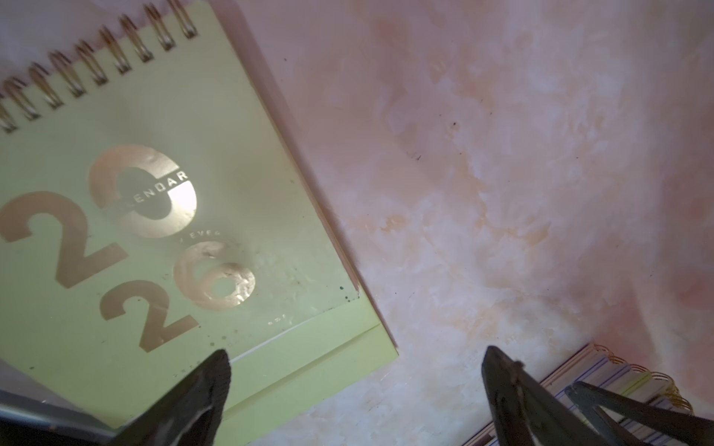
Q1. What's the depth of the surface at (x=498, y=400) in this frame (millimeters)? Return JSON.
A1. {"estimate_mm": 85}

Q2. Which one is closer up, the surface at (x=532, y=309) or the surface at (x=71, y=348)? Return JSON.
A2. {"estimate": "surface at (x=71, y=348)"}

Q3. Need depth of the surface at (x=314, y=41) from the camera. Use millimeters. Return JSON.
A3. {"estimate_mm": 103}

Q4. depth of the surface at (x=315, y=134)
Use millimeters. Return JSON.
A4. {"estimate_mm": 117}

Q5. I want to know how far the surface at (x=314, y=41) is from the surface at (x=532, y=309). Use millimeters. Return JSON.
A5. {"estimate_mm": 243}

Q6. For this image, determine the depth of the surface at (x=74, y=21). Use millimeters. Return JSON.
A6. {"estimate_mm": 89}

Q7. Where along the depth axis is the surface at (x=127, y=62), counting from the camera (millimeters)? Return JSON.
A7. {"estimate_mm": 93}

